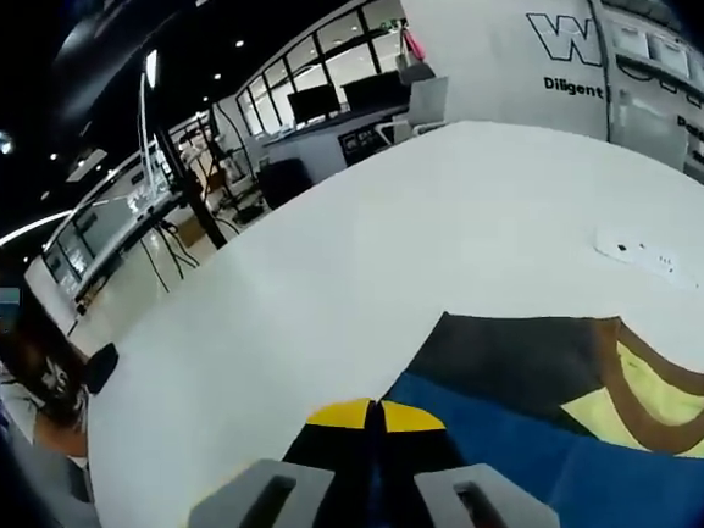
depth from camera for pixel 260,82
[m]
4.109 metres
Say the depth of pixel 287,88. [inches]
152.8 inches
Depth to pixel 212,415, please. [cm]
13.7 centimetres
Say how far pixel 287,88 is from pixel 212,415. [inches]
203.7 inches
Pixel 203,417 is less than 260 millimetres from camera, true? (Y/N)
Y
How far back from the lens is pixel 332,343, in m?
0.176 metres
